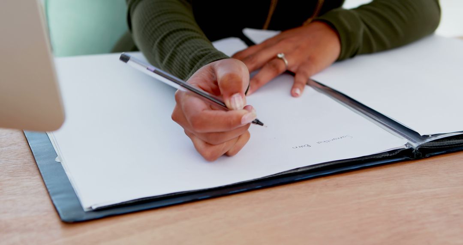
<question>At what distance from the camera does the white paper sheet near [161, 151] appear? I need it in inches. Roughly is fine.</question>
<answer>~19 inches.</answer>
<question>Let me know the length of the white paper sheet near [161, 151]. I need it in inches. Roughly is fine.</question>
<answer>~11 inches.</answer>
